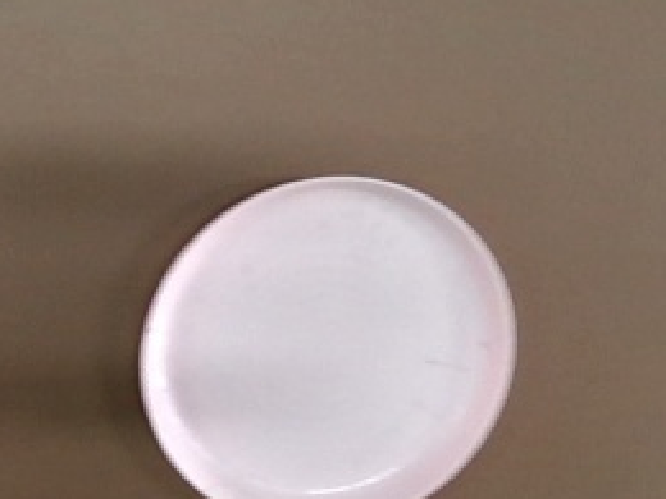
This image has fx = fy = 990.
| the spot at x=52, y=405 range from camera | 487 millimeters |
| distance from the pink plate @ x=326, y=351 to the spot at x=198, y=298 | 73 millimeters |
| Euclidean distance the spot at x=108, y=382 to the spot at x=516, y=144 | 233 millimeters |
| camera range to the pink plate @ x=326, y=351 | 512 millimeters |
| the spot at x=472, y=180 z distance from camera | 510 millimeters |
| Euclidean the spot at x=300, y=403–the spot at x=52, y=405 | 128 millimeters |
